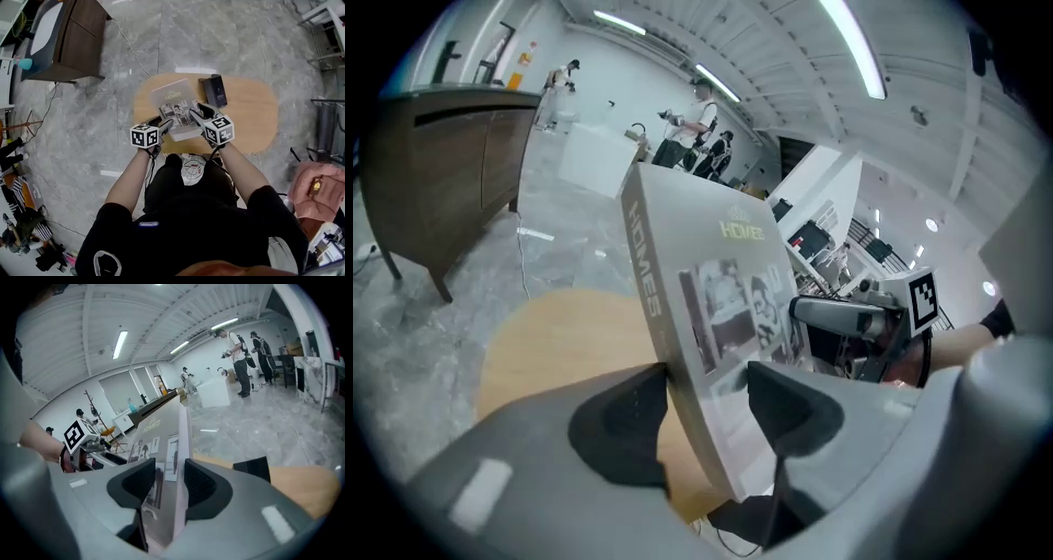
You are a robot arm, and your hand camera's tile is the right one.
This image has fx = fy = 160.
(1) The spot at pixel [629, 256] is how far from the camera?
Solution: Approximately 117.4 centimeters.
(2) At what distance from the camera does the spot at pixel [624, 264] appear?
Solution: Approximately 108.5 centimeters.
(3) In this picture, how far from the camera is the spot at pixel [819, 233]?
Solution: Approximately 214.9 centimeters.
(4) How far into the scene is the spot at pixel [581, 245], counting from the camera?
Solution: Approximately 93.8 centimeters.
